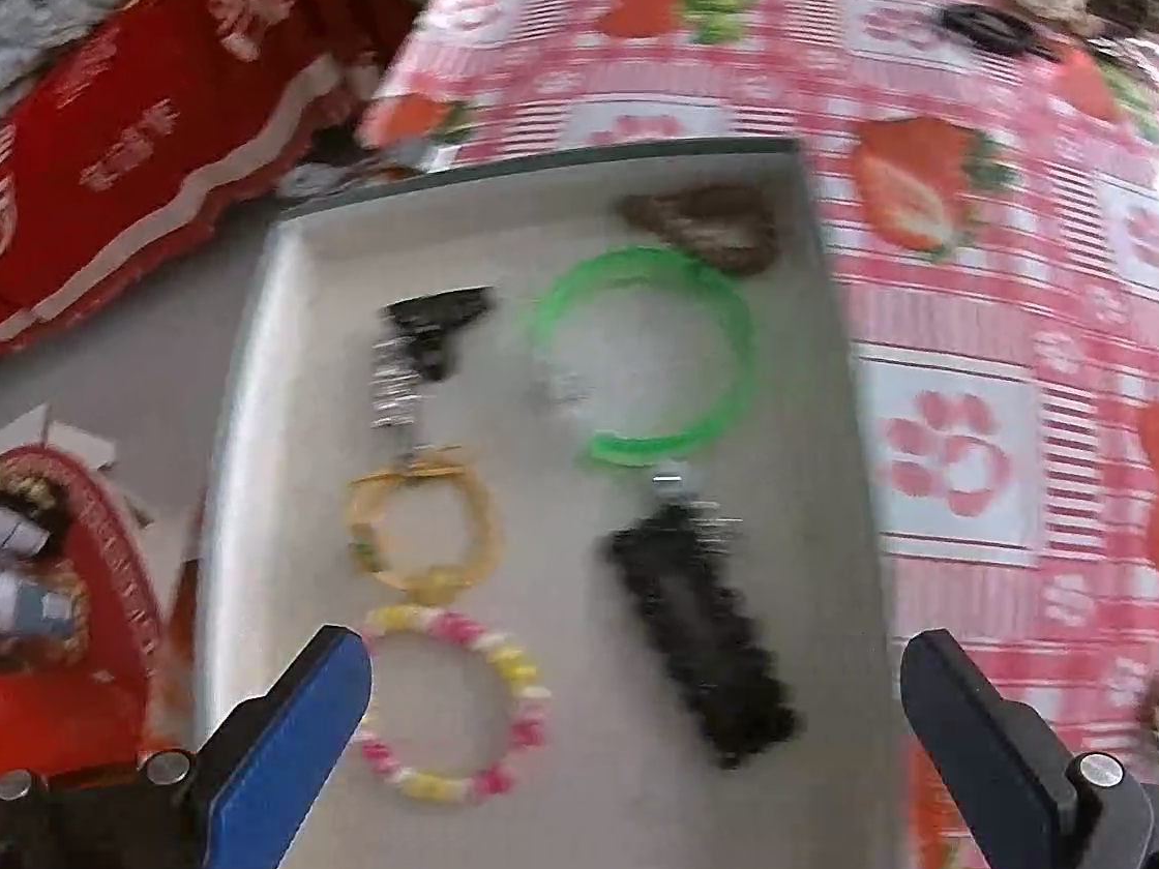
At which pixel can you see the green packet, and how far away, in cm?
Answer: I don't see the green packet anywhere in the frame.
Point to a small black clip, then give the depth in cm.
Answer: (432, 332), 21.7 centimeters
In this picture, how far from the camera is the black hair clip at pixel (701, 632)?
Answer: Somewhere near 18.1 centimeters.
Give a pixel on a white tray, and its distance along the optical axis in cm.
Answer: (297, 384), 23.4 centimeters
